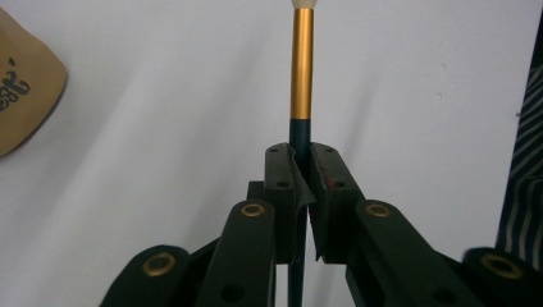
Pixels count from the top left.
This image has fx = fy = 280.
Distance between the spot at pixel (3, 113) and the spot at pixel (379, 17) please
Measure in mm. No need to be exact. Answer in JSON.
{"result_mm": 236}
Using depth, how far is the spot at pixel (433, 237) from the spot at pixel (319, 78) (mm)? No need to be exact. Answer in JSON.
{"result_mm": 122}
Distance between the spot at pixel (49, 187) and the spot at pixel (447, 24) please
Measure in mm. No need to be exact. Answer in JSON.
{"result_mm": 285}
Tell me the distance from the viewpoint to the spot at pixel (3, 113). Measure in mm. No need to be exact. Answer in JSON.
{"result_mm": 141}
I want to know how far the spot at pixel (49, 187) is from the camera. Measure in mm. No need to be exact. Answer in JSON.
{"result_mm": 161}
